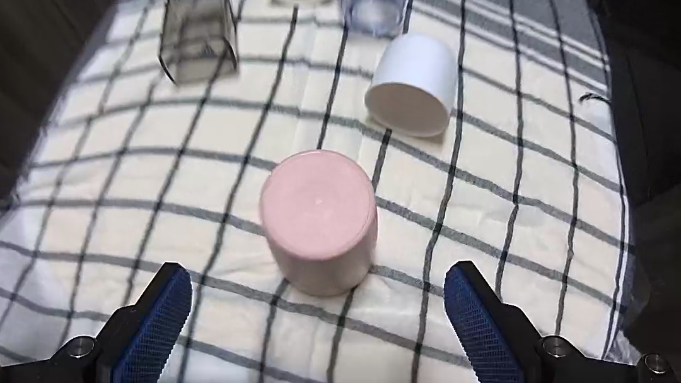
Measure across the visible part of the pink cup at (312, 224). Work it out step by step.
Real size ~ 5.6 cm
Endpoints: (264, 232), (377, 215)
Size in the image = sqrt((377 - 264)**2 + (232 - 215)**2) = 114 px
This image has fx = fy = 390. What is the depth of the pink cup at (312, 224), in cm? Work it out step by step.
Depth = focal length * real size / size in the image = 390 * 5.6 / 114 = 19.2 cm
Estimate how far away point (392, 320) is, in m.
0.260
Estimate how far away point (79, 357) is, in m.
0.065
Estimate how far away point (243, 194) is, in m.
0.308
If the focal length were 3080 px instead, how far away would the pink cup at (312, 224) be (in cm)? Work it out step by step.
Depth = focal length * real size / size in the image = 3080 * 5.6 / 114 = 151.3 cm
